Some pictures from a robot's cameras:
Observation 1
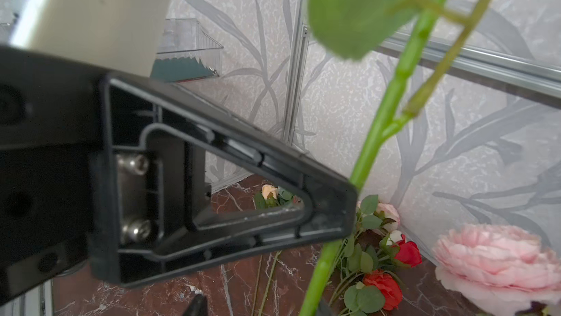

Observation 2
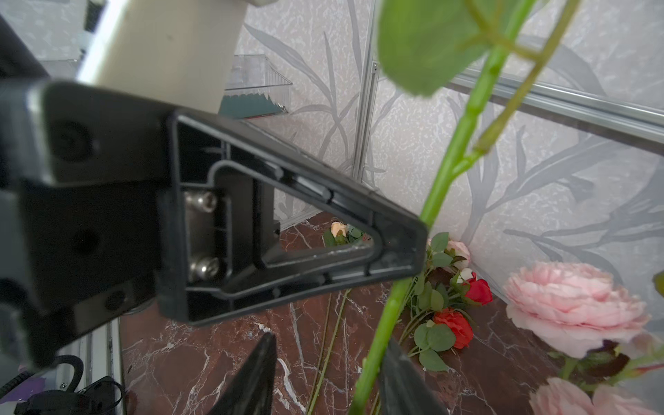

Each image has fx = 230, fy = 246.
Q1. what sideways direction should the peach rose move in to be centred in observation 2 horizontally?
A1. Left.

